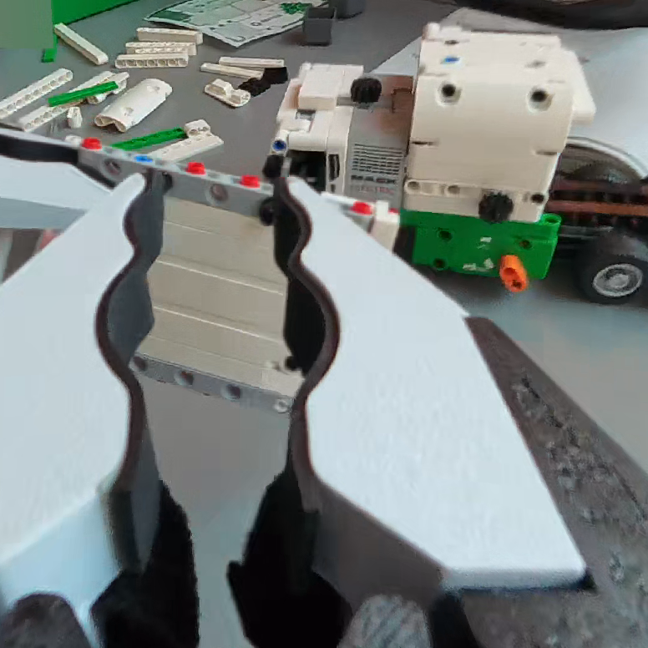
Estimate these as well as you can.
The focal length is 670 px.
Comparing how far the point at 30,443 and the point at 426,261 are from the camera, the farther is the point at 426,261.
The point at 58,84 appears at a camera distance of 45 centimeters.
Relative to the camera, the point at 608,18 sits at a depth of 50 centimeters.
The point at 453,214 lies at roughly 29 centimeters from the camera.
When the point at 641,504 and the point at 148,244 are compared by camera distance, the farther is the point at 148,244.
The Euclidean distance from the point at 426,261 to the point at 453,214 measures 3 centimeters.
